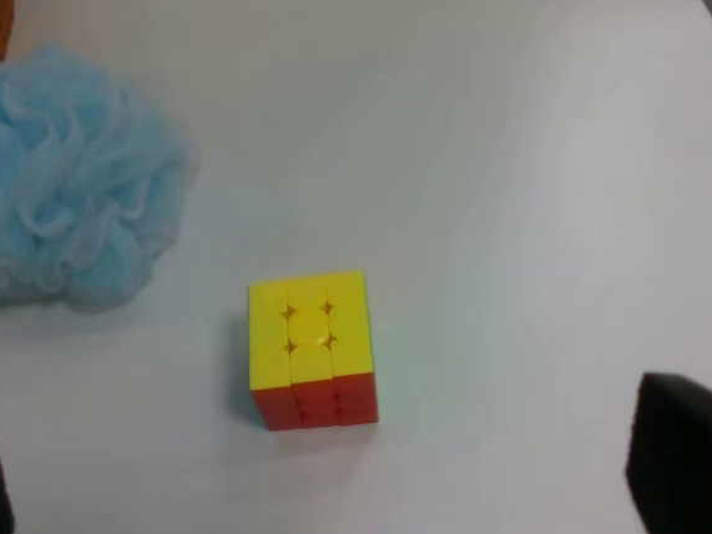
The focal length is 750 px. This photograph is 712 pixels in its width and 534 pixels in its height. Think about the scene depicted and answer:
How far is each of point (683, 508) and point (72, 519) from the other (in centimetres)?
24.7

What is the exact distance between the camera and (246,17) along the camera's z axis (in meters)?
0.448

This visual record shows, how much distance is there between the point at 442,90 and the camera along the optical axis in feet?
1.336

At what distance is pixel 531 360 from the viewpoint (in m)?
0.318

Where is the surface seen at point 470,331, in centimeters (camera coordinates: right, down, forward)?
(5.0, 2.8, 32.8)

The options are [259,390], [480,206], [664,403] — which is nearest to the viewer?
[664,403]

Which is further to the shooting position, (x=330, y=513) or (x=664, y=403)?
(x=330, y=513)

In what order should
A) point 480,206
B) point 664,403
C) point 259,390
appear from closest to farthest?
point 664,403, point 259,390, point 480,206

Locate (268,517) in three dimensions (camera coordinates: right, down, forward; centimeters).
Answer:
(-3.3, 9.4, 28.4)

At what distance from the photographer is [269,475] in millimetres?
294

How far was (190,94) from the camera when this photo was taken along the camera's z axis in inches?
16.44

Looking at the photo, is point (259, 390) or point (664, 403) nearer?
point (664, 403)

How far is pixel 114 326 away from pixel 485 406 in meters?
0.168

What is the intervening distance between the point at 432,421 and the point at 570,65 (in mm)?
218

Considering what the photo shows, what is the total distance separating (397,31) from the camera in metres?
0.432

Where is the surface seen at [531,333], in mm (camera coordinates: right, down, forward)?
(76, 29, 327)

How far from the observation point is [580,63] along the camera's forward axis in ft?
1.341

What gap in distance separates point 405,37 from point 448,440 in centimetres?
23.9

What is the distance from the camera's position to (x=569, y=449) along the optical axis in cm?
29.4

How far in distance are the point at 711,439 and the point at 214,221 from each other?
30.1 centimetres

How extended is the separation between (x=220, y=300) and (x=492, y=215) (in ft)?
0.449

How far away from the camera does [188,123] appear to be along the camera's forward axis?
404 mm
